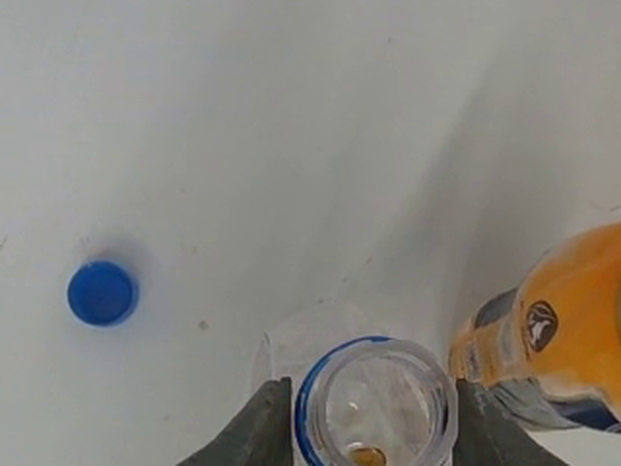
### To correct an aim that landed on the short bottle near [375, 426] when the blue cap near [103, 294] was the target, which way in the image should it move, right or left?
left

### If a robot sorting these two by position mixed up its rule and ordered them left-to-right instead of right-to-left, which comes first, the blue cap near [103, 294] or the short bottle near [375, 426]?
the blue cap

### If the short bottle near [375, 426] and the blue cap near [103, 294] were lined up directly in front of the lens without changing how far each is from it, which would stay fully visible, the short bottle near [375, 426] or the blue cap near [103, 294]?
the short bottle

### If depth keying removed only the more distant of the blue cap near [103, 294] and the short bottle near [375, 426], would the short bottle near [375, 426] disappear from the picture?
no

